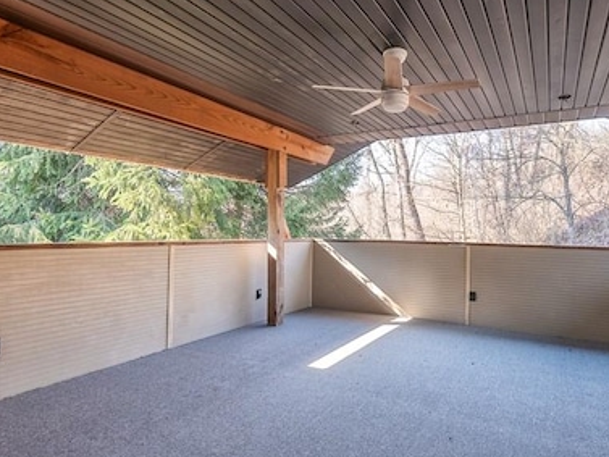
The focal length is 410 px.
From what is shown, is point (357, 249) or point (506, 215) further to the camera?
point (506, 215)

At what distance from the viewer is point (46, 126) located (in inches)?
176

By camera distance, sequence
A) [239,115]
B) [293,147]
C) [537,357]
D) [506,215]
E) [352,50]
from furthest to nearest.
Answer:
[506,215] > [293,147] > [239,115] > [537,357] > [352,50]

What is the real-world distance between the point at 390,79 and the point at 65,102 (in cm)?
315

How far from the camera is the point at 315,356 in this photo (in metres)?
4.10

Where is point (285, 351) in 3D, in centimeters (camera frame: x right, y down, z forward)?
(-14, 120, 431)

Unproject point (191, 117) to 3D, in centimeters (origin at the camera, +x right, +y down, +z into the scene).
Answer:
(-101, -106, 399)

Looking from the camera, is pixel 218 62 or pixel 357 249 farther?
pixel 357 249

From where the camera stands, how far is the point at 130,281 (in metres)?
4.22

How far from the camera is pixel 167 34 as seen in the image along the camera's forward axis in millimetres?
2840

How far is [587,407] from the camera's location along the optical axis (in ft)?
8.76

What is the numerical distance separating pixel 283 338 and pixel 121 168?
5112 mm

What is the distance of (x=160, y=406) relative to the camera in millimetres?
3158

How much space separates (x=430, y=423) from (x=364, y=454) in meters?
0.55

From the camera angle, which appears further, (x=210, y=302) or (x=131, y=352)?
(x=210, y=302)

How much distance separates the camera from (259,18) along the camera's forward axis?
8.27ft

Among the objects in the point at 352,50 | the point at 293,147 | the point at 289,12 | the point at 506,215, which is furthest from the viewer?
the point at 506,215

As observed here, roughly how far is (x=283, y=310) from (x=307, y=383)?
7.49 ft

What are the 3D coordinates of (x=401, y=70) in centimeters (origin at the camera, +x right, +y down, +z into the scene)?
(72, -117, 286)

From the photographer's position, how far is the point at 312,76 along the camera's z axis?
342cm

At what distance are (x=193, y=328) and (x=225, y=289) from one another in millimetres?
575

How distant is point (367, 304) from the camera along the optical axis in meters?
5.95

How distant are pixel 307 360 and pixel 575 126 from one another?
840 cm
